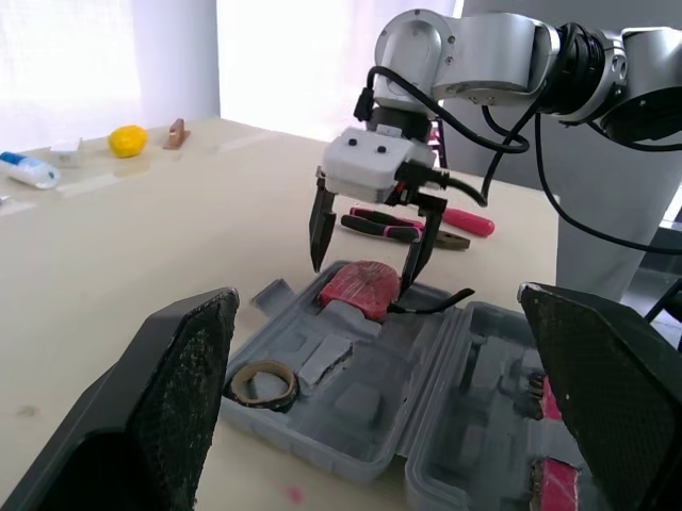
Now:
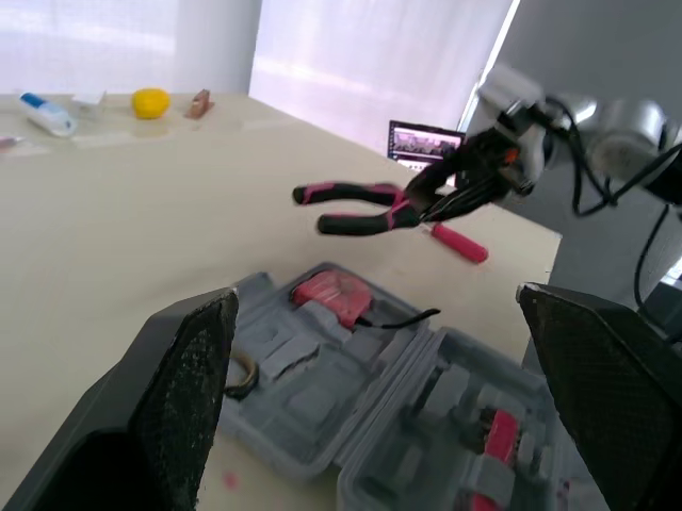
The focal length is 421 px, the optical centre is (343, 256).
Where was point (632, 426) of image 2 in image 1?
on the gripper
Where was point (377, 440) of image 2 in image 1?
[435, 424]
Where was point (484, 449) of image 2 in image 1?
[543, 414]
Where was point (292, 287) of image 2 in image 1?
[311, 292]
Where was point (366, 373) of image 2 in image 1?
[403, 362]
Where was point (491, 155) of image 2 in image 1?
moved
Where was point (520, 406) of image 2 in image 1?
hidden
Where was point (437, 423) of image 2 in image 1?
[488, 397]
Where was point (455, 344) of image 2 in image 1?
[485, 317]
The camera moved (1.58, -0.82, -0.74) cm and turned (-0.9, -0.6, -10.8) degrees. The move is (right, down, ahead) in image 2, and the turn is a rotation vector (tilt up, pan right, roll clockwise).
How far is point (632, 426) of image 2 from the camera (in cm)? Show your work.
Match in image 1: it moves with the camera, so can't triangulate
Depth by eye ≈ 6.5 cm
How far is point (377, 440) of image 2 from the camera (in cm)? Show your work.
Match in image 1: (435, 424)
Lens distortion: small
With the camera's turn undone = (435, 424) rotated by (0.9, 0.6, 10.8) degrees = (407, 431)
Disparity in x = 407 - 377 = 30 px
Pixels from centre = 407 - 343 = 64 px
Depth = (focal length * move right - pixels from centre * move ahead) / disparity = (421 * 1.58 - 64 * (-0.74)) / 30 = (665.18 - (-47.36)) / 30 = 712.54 / 30 = 23.8 cm
